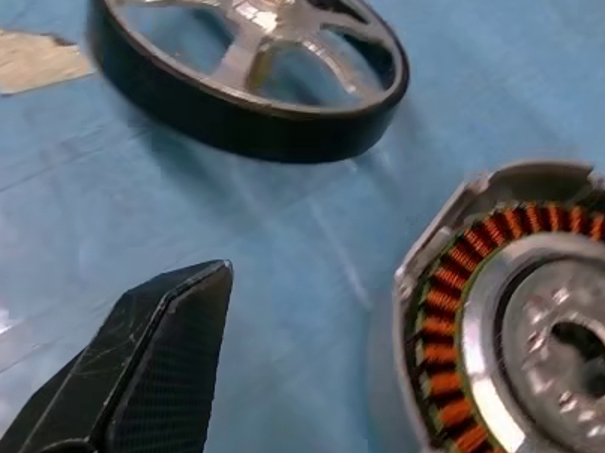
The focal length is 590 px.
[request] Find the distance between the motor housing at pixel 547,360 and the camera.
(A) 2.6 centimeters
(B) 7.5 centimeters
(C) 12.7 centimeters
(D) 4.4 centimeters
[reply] C
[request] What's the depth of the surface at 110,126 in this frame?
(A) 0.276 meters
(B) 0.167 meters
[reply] B
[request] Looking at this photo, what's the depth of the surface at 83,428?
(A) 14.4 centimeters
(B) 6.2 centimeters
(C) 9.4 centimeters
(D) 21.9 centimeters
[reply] B
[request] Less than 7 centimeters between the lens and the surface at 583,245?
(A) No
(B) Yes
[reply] A
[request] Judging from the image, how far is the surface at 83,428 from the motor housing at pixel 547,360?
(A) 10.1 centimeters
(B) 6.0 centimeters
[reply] A
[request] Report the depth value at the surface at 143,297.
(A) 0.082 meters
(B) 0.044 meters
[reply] A
